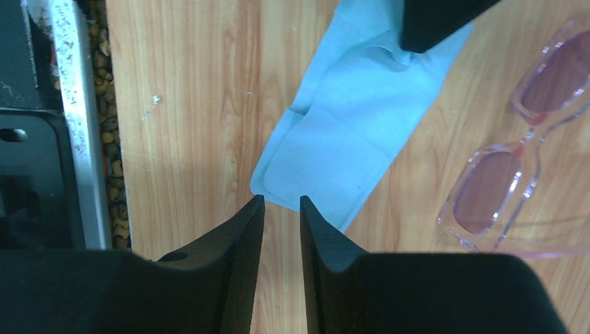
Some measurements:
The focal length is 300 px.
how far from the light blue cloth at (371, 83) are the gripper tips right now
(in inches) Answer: approximately 3.2 inches
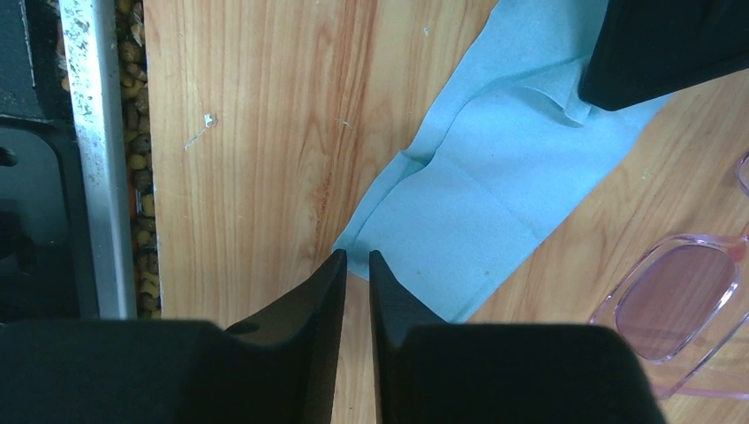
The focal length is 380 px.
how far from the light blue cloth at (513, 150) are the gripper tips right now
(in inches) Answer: approximately 2.8 inches
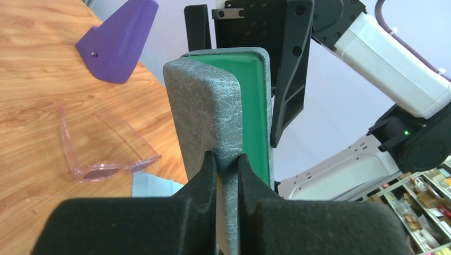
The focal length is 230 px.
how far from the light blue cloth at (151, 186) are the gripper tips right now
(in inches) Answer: approximately 12.6 inches
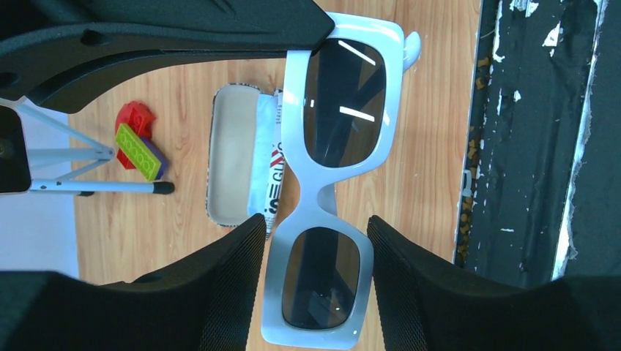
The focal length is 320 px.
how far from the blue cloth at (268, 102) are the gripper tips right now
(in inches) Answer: approximately 8.6 inches
